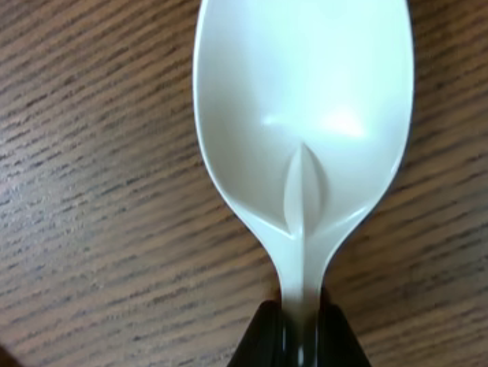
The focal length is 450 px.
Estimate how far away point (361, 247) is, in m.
0.093
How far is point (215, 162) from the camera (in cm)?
8.7
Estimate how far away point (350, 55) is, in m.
0.082
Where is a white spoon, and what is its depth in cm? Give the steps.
Pixel: (305, 43)
Opposite edges: (205, 161), (399, 161)
Size in pixels = 399 − 205 = 194 px
True size ≈ 3.8 cm
Distance = focal length × true size / size in pixels = 450 × 3.8 / 194 = 8.8 cm
